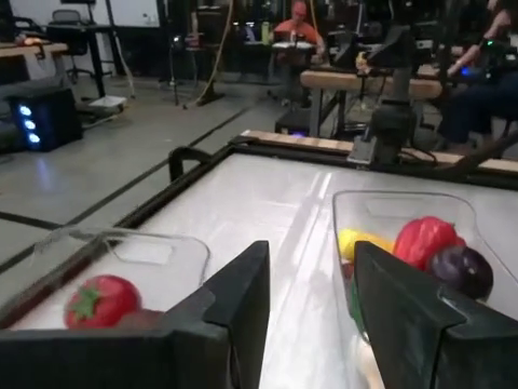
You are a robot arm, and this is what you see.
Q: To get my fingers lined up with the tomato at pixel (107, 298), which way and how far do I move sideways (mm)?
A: 175 left
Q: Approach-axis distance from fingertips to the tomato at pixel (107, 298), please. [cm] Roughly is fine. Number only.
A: 18
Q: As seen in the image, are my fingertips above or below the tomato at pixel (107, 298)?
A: above
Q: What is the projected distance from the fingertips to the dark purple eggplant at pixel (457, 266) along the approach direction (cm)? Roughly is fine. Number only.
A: 20
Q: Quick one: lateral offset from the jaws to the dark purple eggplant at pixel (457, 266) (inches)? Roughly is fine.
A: 6 right
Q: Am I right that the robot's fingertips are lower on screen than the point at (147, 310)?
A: no
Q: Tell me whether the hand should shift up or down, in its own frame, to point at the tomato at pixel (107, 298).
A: down
